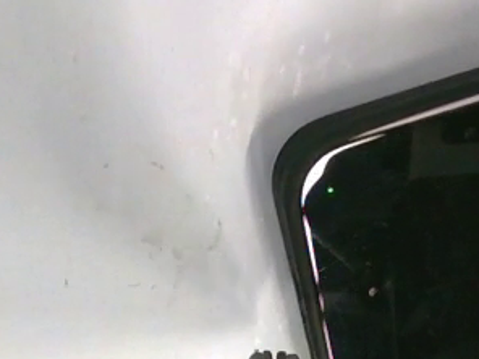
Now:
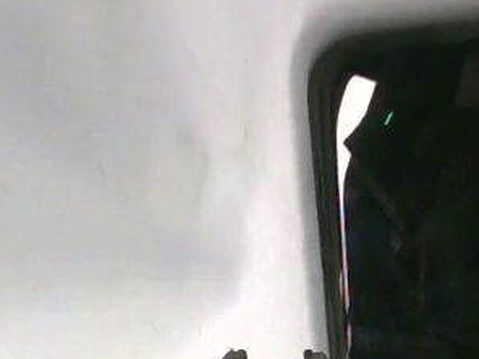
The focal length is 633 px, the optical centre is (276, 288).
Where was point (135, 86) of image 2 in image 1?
[99, 187]
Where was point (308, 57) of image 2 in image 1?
[283, 139]
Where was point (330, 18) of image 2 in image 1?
[305, 97]
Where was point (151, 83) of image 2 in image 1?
[116, 182]
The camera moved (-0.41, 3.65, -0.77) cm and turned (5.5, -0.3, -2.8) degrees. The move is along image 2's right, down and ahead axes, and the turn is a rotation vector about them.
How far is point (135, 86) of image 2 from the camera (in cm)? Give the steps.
In image 1: (99, 187)
Lens distortion: small
With the camera's turn undone = (99, 187) rotated by (-5.5, 0.3, 2.8) degrees = (108, 240)
Parallax in y = 240 − 86 = 154 px
Pixels from centre = 240 − 288 = -48 px
Depth = (focal length × move down − pixels from centre × move ahead) ÷ parallax = (633 × 3.65 − (-48) × (-0.77)) ÷ 154 = (2310.45 − 36.96) ÷ 154 = 2273.49 ÷ 154 = 14.8 cm
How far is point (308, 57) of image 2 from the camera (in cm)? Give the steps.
In image 1: (283, 139)
Lens distortion: small
With the camera's turn undone = (283, 139) rotated by (-5.5, 0.3, 2.8) degrees = (292, 202)
Parallax in y = 202 − 57 = 145 px
Pixels from centre = 202 − 288 = -86 px
Depth = (focal length × move down − pixels from centre × move ahead) ÷ parallax = (633 × 3.65 − (-86) × (-0.77)) ÷ 145 = (2310.45 − 66.22) ÷ 145 = 2244.23 ÷ 145 = 15.5 cm
